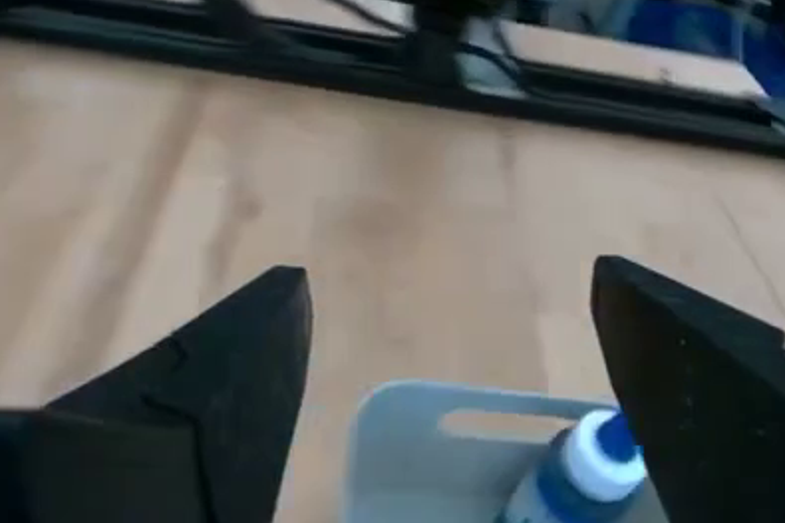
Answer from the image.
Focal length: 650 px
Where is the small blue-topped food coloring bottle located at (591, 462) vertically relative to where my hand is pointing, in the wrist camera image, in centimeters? 12.0 cm down relative to the gripper axis.
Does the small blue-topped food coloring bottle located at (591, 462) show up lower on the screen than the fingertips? Yes.
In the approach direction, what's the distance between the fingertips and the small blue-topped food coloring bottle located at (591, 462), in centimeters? 8.0 cm ahead.
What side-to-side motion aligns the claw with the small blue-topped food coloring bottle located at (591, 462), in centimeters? Maybe 5.9 cm right.
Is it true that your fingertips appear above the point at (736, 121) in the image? No.
